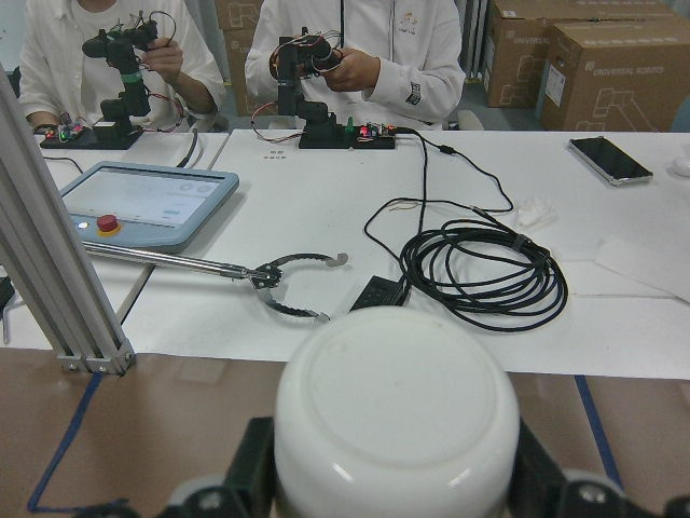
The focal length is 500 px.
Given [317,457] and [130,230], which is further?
[130,230]

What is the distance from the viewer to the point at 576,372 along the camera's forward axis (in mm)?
591

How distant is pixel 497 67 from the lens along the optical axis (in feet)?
9.107

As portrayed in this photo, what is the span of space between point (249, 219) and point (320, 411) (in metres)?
0.752

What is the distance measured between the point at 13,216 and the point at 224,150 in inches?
27.01

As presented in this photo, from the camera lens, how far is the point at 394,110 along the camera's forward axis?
51.50 inches

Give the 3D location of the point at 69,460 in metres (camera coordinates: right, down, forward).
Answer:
(-0.245, 0.177, 0.440)

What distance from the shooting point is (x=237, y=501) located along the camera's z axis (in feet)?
0.363

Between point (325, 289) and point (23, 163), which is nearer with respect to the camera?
point (23, 163)

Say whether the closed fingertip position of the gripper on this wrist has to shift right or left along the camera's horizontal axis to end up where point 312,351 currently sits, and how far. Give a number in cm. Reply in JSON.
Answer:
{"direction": "left", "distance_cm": 2.1}

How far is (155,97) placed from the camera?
4.391ft

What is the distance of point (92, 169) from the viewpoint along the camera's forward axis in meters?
0.933

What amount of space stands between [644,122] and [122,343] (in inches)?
106.47

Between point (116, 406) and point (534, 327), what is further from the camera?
point (534, 327)

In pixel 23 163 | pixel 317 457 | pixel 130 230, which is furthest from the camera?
pixel 130 230

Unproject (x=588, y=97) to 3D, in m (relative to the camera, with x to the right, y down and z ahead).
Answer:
(1.147, -0.769, 2.384)

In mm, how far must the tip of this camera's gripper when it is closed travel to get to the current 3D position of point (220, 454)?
328

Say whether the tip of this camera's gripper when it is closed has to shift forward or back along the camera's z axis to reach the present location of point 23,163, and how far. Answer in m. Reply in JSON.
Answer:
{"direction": "forward", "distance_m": 0.197}

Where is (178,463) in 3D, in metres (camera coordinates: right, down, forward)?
(-0.147, 0.178, 0.436)

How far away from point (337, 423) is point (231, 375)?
41.2 centimetres

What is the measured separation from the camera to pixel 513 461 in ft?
0.404

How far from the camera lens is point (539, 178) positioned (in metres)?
0.914

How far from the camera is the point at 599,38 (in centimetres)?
234.1

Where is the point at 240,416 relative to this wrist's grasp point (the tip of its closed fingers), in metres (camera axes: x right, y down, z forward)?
(-0.111, 0.089, 0.309)

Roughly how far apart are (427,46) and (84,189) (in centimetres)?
91.3

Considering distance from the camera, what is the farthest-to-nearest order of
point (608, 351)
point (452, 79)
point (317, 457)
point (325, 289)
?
1. point (452, 79)
2. point (325, 289)
3. point (608, 351)
4. point (317, 457)

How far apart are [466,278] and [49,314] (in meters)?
0.510
